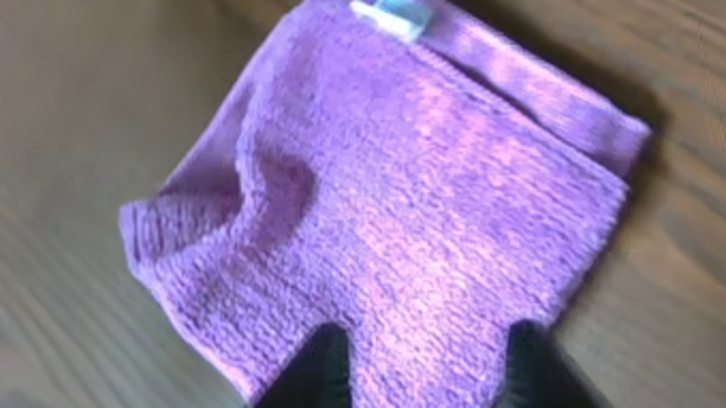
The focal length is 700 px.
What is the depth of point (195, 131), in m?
0.311
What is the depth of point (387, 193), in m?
0.251
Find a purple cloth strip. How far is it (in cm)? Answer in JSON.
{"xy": [389, 199], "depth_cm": 25.0}
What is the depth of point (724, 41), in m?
0.247
